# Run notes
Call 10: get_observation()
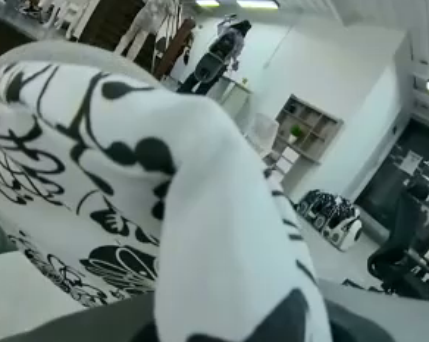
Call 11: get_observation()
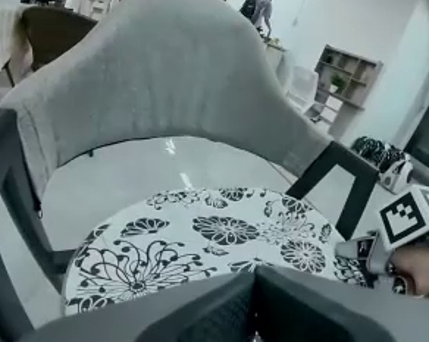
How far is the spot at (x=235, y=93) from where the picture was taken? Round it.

0.4 m

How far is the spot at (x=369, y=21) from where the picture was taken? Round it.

2.1 m

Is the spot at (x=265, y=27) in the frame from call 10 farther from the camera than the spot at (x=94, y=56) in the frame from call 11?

Yes

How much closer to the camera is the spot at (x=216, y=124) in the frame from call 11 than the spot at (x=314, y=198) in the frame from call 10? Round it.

2.2 m

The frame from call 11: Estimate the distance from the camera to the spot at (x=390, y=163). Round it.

2.2 m

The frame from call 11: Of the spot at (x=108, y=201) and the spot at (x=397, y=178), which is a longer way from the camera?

The spot at (x=397, y=178)

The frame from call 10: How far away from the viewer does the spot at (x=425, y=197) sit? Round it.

1.4 m

